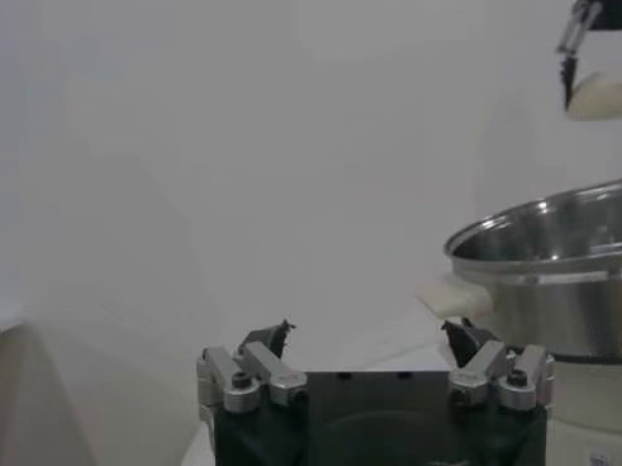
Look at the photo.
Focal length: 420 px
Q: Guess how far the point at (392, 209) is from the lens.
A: 27.8 inches or so.
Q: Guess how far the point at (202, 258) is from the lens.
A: 28.3 inches or so.
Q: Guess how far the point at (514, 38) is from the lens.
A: 27.0 inches or so.
